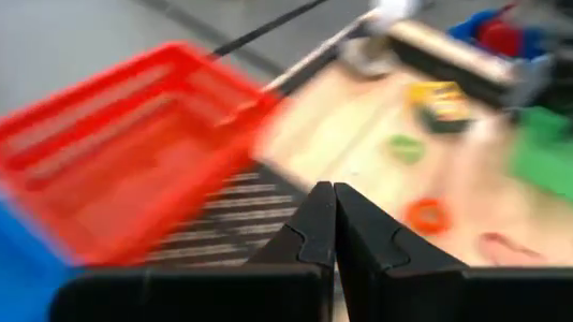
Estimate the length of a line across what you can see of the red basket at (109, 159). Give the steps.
Physical span ≈ 15.1 cm
Edges: (30, 216), (224, 66)
Apparent span = √((224 - 30)² + (216 - 66)²) = 245 px
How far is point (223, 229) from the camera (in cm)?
25.1
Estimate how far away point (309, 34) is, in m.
2.319
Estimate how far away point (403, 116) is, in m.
0.568
